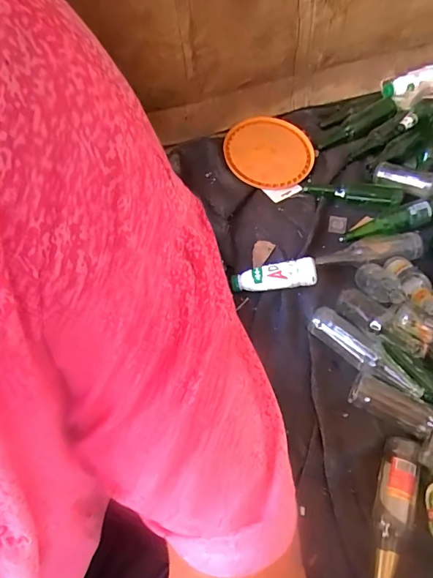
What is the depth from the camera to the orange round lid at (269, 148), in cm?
128.9
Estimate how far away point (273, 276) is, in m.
0.994
